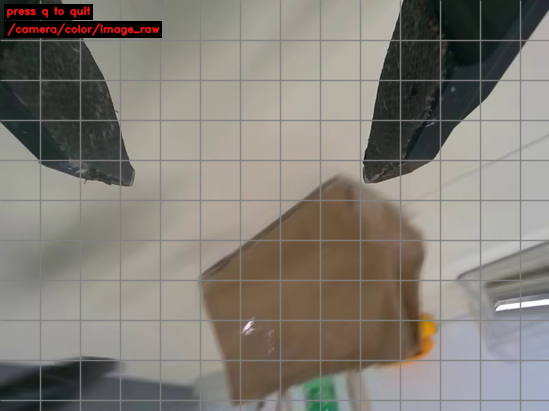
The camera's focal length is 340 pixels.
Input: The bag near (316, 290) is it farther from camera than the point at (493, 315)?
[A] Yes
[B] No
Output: B
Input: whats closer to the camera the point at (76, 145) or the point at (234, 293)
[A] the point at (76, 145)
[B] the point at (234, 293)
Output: A
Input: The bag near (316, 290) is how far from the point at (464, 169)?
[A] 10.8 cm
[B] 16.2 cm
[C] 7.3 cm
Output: B
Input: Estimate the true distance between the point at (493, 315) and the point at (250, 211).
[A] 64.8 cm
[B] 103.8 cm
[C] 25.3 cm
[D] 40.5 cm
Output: D
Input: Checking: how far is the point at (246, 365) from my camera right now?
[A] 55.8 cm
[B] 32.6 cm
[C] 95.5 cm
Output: B
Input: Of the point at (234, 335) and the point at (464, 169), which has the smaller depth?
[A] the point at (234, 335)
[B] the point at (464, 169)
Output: B
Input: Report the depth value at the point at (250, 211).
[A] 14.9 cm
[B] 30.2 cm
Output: B
